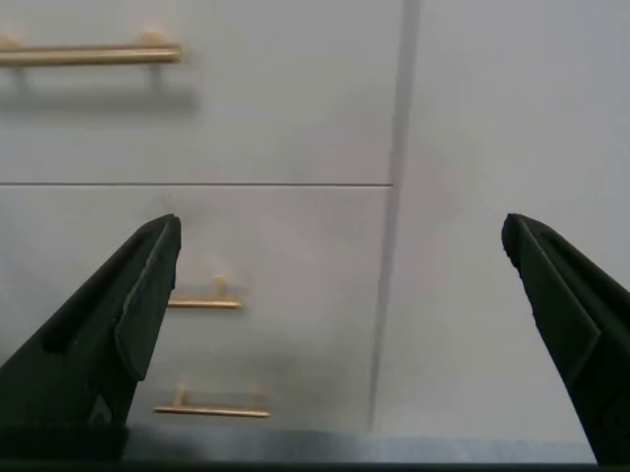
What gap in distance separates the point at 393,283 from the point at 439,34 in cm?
22.5

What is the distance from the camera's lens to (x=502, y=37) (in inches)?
9.67

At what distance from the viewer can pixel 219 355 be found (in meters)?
0.506

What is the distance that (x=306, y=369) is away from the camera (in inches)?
20.51

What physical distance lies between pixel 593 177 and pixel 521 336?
8.35 inches

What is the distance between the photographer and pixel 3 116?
293mm

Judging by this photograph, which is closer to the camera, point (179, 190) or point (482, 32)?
point (482, 32)

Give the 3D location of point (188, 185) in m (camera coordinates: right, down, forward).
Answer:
(-0.097, -0.039, 0.330)

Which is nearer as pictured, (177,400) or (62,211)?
(62,211)

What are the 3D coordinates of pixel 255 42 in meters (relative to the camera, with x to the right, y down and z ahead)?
(-0.035, -0.115, 0.254)

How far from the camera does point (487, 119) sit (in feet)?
0.927

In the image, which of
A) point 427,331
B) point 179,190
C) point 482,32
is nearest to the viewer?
point 482,32

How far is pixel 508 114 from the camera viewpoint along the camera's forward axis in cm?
28.0

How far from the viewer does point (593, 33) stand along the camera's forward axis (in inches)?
9.52

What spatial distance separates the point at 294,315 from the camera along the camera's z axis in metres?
0.444

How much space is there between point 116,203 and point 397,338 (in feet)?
1.021

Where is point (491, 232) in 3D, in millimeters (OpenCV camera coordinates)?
(146, -2, 354)

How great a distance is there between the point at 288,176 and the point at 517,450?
629 millimetres

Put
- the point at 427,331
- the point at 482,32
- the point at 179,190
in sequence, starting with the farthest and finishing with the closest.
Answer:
the point at 427,331, the point at 179,190, the point at 482,32

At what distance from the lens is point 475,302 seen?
1.375 ft

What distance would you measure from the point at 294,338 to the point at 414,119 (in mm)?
283

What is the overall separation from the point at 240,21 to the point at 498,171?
0.202 metres
